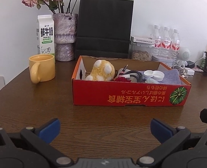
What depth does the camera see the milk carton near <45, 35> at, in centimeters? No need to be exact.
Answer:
58 cm
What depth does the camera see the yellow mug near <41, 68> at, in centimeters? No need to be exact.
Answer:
44 cm
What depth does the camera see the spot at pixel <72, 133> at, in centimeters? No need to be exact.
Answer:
27 cm
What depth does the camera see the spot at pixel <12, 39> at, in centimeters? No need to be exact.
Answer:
74 cm
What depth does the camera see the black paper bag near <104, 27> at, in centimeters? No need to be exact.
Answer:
63 cm
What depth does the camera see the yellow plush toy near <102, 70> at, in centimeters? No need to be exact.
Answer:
37 cm
